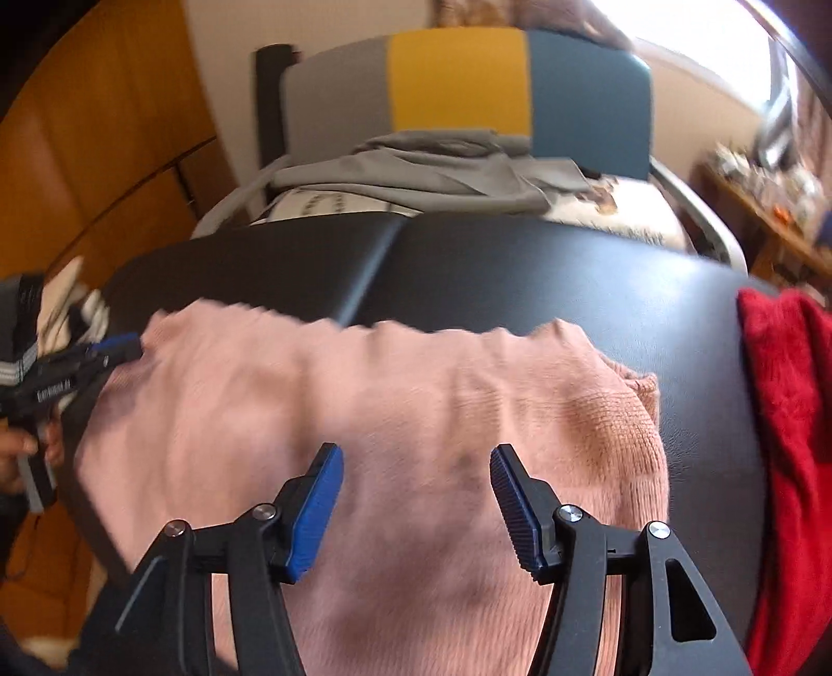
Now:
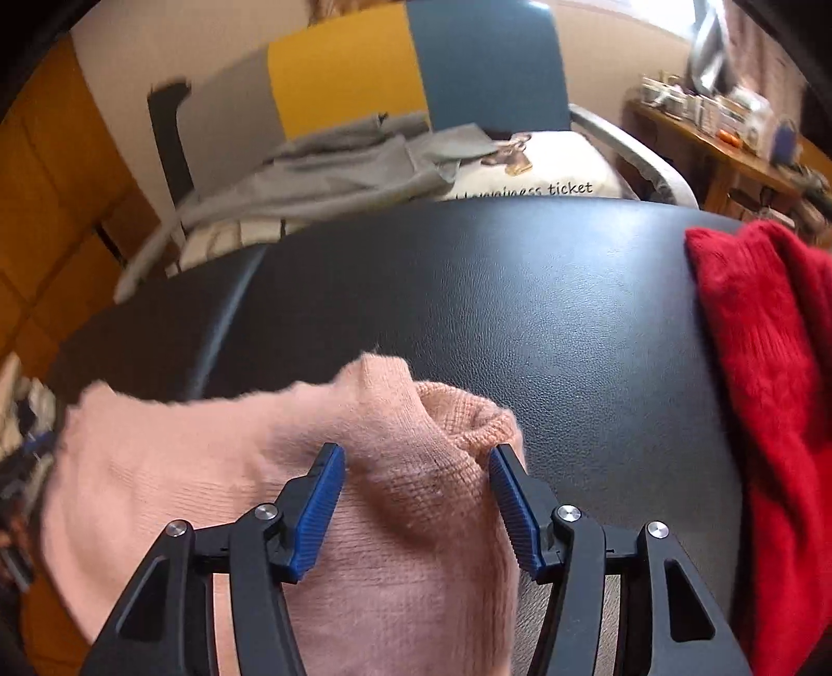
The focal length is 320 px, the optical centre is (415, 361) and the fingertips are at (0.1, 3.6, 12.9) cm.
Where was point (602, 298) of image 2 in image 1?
[667, 324]
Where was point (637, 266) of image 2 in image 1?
[697, 308]
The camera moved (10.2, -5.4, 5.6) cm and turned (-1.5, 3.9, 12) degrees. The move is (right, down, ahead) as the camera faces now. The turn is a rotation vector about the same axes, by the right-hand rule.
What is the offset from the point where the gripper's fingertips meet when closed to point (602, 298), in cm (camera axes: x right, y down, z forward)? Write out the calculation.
In image 1: (667, 324)
Lens distortion: too large to triangulate
Estimated depth ≈ 21.5 cm
Right of the camera ≈ 14.6 cm
Down from the camera ≈ -5.0 cm
Offset = (right, down, depth) − fingertips = (14.6, -5.0, 21.5) − (0.1, 3.6, 12.9) = (14.5, -8.6, 8.6) cm
Would the fingertips close on that exact spot? no
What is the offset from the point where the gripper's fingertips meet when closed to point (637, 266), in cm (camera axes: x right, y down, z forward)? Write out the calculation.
In image 1: (697, 308)
Lens distortion: too large to triangulate
Estimated depth ≈ 22.5 cm
Right of the camera ≈ 19.7 cm
Down from the camera ≈ -8.5 cm
Offset = (right, down, depth) − fingertips = (19.7, -8.5, 22.5) − (0.1, 3.6, 12.9) = (19.6, -12.1, 9.6) cm
Would the fingertips close on that exact spot? no
